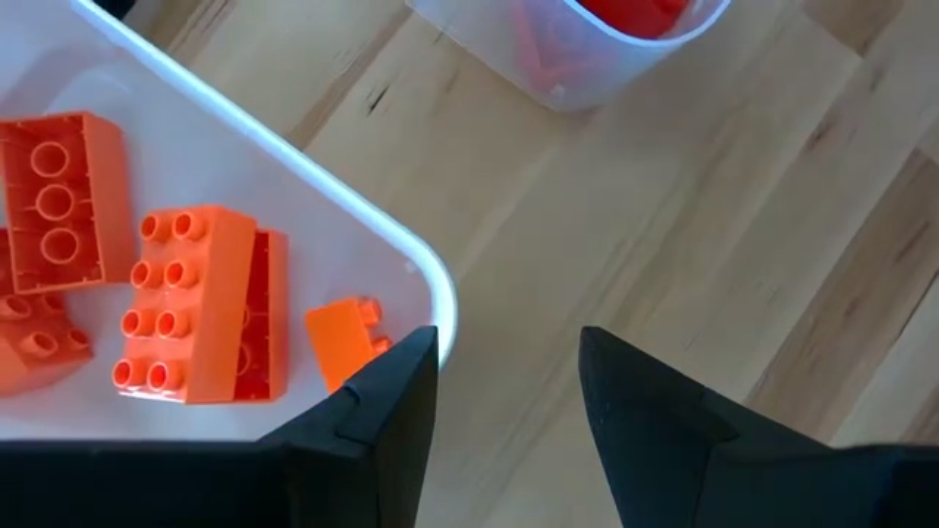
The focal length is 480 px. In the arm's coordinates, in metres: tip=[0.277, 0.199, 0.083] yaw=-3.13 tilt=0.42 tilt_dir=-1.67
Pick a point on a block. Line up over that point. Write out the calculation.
Block: at (63, 156)
Where the gripper would land: (487, 327)
Error right in the image: about -0.160 m
Error up in the image: about 0.067 m
Image right, in the arm's axes = (cos(yaw), sin(yaw)) = (cos(-3.13), sin(-3.13)) = (-1.000, -0.012)
Image up, in the arm's axes = (-sin(yaw), cos(yaw)) = (0.012, -1.000)
Move = error right * image right + error up * image up = -0.160 * (-1.000, -0.012) + 0.067 * (0.012, -1.000) = (0.161, -0.065) m
New position = tip + move = (0.277, 0.199) + (0.161, -0.065) = (0.438, 0.134) m
Distance to move = sqrt(0.161^2 + (-0.065)^2) = 0.174 m
Lined up before the move (within 0.02 m)? 0.174 >= 0.02, so no
